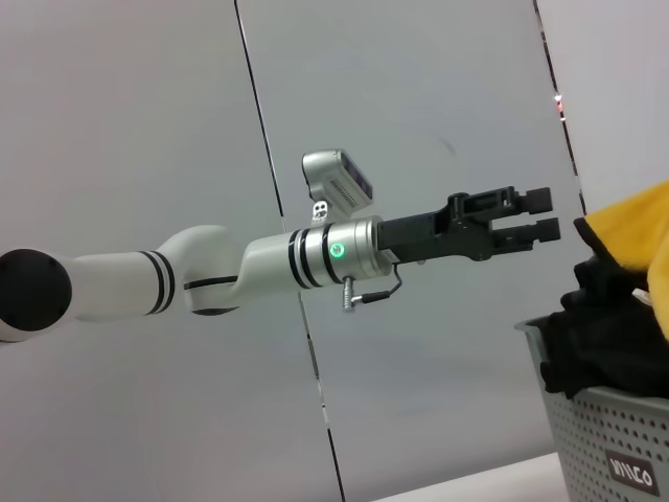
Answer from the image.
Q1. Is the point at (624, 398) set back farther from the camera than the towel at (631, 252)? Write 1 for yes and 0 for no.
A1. 0

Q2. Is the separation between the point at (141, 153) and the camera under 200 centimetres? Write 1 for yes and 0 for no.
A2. 1

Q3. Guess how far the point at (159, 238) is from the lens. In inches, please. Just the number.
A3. 30.1

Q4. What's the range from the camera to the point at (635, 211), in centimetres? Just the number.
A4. 45.4

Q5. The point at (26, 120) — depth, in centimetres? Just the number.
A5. 74.6

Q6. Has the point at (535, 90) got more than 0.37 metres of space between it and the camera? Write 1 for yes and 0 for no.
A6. 1

